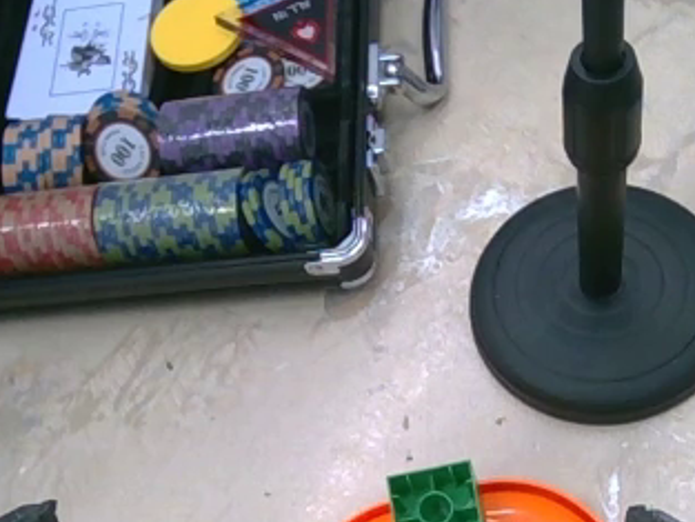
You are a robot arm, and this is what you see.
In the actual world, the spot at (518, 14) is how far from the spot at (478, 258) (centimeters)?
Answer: The distance is about 14.6 centimetres.
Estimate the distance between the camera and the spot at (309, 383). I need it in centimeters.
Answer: Looks like 41.6 centimetres.
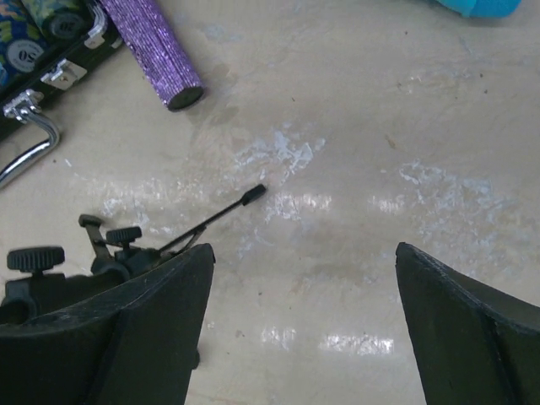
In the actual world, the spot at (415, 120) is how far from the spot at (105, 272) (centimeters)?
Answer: The distance is about 25.0 centimetres.
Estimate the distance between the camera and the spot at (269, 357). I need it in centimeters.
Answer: Looks like 31.5 centimetres.
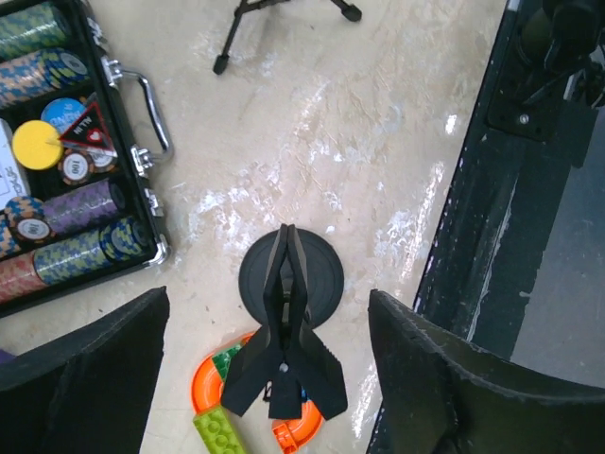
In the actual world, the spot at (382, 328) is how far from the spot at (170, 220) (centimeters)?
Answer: The distance is about 34.9 centimetres.
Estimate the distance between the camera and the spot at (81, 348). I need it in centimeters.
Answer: Looks like 8.8 centimetres.
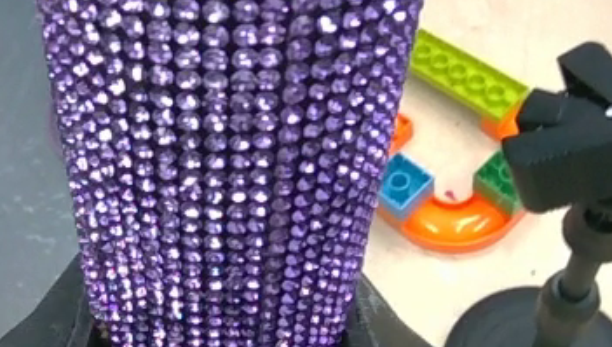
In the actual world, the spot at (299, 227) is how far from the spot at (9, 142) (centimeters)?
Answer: The distance is about 57.7 centimetres.
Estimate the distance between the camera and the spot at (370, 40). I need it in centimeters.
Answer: Looks like 6.9 centimetres.
